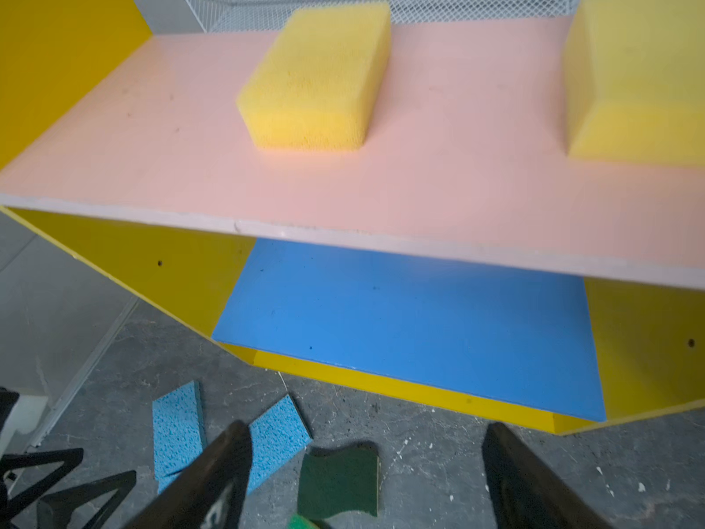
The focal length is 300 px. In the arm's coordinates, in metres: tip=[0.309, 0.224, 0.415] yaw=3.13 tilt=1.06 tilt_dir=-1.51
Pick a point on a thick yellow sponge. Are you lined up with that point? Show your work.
Thick yellow sponge: pixel (688, 85)
Spot straight below the gripper: (404, 471)
Gap right in the image ≈ 0.129 m
Gap up in the image ≈ 0.110 m
Image right, in the arm's axes = (cos(yaw), sin(yaw)) = (cos(3.13), sin(3.13)) = (-1.000, 0.012)
Image up, in the arm's axes = (-sin(yaw), cos(yaw)) = (-0.012, -1.000)
Move = gap right × image right + gap up × image up = 0.129 × (-1.000, 0.012) + 0.110 × (-0.012, -1.000) = (-0.130, -0.108) m
New position = tip + move = (0.309, 0.224) + (-0.130, -0.108) = (0.179, 0.116) m
Length of the move = √((-0.130)² + (-0.108)²) = 0.169 m
Lined up (within 0.02 m)? 0.169 ≥ 0.02, so no
